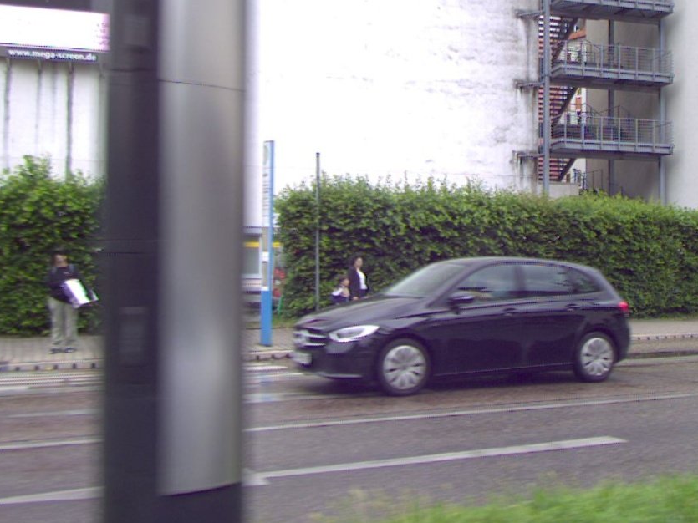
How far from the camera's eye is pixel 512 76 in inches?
1340

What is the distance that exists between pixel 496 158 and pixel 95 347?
23613 mm

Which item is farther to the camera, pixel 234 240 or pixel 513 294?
pixel 513 294

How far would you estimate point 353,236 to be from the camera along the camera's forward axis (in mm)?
17074

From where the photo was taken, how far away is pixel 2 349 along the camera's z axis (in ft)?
42.8

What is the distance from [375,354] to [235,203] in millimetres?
6840

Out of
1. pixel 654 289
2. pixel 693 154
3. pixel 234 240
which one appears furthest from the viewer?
pixel 693 154

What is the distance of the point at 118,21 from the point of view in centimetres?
229

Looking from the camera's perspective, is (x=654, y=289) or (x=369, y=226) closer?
(x=369, y=226)

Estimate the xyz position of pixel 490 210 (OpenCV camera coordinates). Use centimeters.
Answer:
(317, -108, 1810)

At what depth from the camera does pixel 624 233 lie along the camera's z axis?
20.0 m

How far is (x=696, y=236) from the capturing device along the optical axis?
21152mm

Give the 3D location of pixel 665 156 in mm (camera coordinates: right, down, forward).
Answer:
(13735, -4358, 34391)

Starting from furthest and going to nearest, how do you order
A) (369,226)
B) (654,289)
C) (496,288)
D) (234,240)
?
1. (654,289)
2. (369,226)
3. (496,288)
4. (234,240)

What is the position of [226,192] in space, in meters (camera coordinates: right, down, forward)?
(-0.35, -0.19, 2.41)

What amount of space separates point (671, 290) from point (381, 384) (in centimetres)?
1364

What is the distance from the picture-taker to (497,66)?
33933 millimetres

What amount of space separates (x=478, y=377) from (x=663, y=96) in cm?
2849

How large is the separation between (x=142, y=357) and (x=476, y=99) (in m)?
23.8

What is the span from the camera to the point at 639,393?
843 centimetres

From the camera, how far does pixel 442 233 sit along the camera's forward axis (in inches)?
708

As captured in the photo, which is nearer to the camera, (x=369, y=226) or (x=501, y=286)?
(x=501, y=286)

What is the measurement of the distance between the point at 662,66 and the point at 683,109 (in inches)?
94.9
